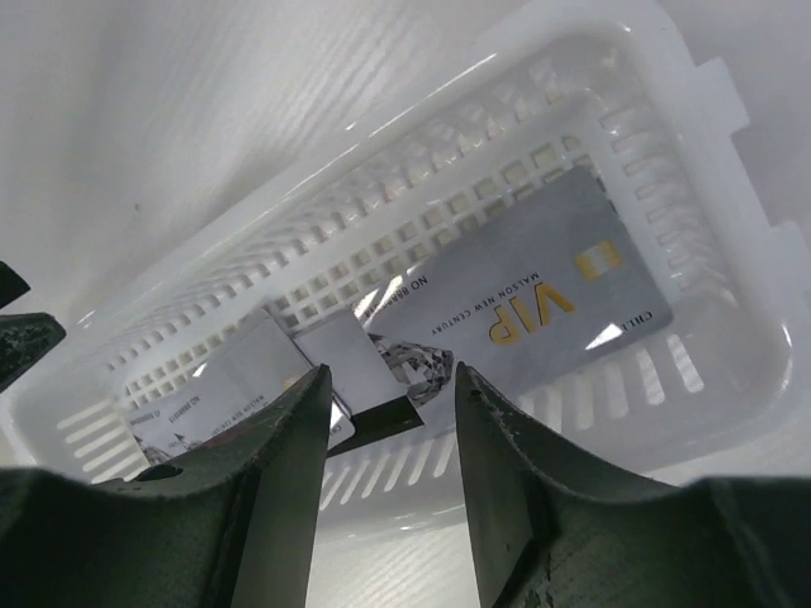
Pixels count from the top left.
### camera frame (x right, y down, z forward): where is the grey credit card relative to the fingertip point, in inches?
(1.8, -1.0, -0.1)

